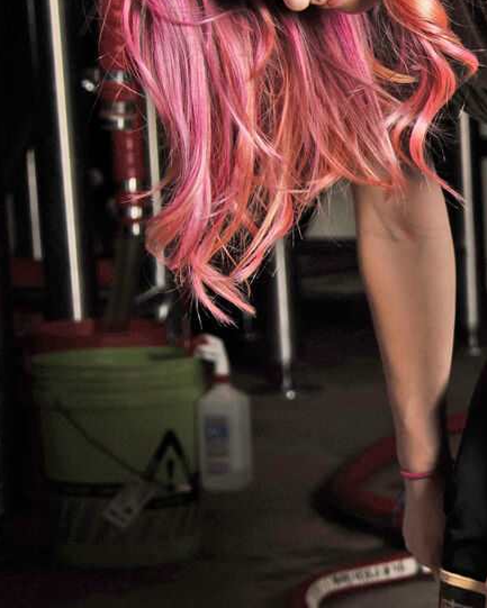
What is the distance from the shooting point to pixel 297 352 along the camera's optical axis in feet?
17.5

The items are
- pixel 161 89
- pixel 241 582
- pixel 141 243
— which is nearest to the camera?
pixel 161 89

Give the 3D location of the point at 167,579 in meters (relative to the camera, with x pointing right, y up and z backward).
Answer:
(-0.15, -0.54, -2.69)

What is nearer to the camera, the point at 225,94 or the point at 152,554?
the point at 225,94

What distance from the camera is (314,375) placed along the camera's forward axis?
4.97m

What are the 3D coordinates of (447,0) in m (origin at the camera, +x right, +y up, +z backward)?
(0.16, 0.24, -1.13)

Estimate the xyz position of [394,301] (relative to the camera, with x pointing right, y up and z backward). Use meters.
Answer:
(0.15, 0.00, -1.39)

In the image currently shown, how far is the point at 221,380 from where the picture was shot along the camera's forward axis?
3455mm

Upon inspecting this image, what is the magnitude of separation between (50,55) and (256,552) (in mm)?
1365

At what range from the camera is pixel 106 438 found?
2802 mm

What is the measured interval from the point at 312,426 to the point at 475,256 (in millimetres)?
1668

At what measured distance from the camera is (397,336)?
54.6 inches

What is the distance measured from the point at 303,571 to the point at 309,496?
2.01 ft

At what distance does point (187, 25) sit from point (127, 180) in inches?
76.5

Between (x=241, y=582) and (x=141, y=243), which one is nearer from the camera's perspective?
(x=241, y=582)

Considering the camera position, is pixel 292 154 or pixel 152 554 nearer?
pixel 292 154

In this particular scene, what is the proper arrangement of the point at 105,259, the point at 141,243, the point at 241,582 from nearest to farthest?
the point at 241,582, the point at 141,243, the point at 105,259

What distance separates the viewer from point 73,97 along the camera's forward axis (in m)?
3.53

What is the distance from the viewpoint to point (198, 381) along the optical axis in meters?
2.89

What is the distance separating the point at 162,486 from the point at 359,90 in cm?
167

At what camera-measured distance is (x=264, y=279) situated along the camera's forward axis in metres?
5.00

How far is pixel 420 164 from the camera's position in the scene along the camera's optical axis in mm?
1228

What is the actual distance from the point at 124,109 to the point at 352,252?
9.26ft
